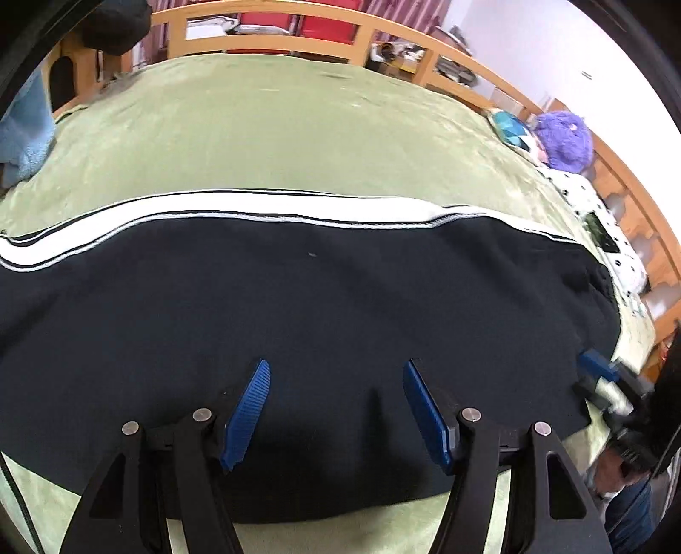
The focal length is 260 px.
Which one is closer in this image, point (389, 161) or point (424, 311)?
point (424, 311)

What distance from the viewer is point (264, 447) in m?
0.12

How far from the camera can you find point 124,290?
127 mm

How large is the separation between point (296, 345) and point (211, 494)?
0.356ft

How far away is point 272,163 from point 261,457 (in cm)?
29.3

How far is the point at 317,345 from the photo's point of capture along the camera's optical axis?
0.15 m

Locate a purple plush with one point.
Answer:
(564, 141)

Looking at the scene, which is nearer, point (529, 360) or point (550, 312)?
point (529, 360)

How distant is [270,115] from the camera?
349 mm

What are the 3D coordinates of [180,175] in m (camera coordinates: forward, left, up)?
(0.237, 0.175, 0.137)

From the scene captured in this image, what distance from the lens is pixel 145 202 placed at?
16.4cm

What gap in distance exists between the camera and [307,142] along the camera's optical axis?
32.1 cm

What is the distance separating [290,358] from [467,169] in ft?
1.62

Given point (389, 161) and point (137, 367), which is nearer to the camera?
point (137, 367)

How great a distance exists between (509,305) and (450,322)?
0.08 m

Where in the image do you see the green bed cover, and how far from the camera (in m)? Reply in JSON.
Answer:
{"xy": [298, 128], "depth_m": 0.340}

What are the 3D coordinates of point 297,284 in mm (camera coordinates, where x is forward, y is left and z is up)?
(172, 25, 7)

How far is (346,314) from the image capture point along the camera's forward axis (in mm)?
171

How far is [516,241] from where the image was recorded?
0.25 meters
